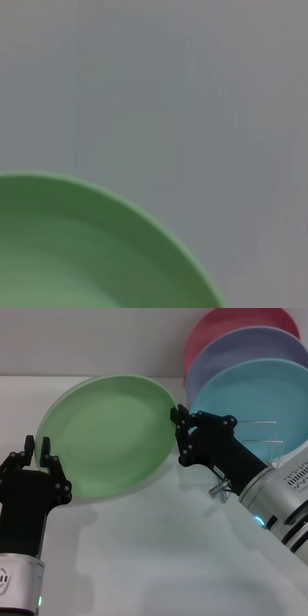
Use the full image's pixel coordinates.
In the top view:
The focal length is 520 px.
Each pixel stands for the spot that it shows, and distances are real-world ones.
The straight-line distance between the spot at 254,205 and the spot at 191,159 is 4.3 cm.
Between the spot at 183,4 and the spot at 61,70, the distance is 7.8 cm.
The spot at 61,70 has a depth from the camera of 29.5 cm.
The spot at 14,79 is at a depth of 29.6 cm.
The depth of the spot at 183,4 is 29.4 cm.
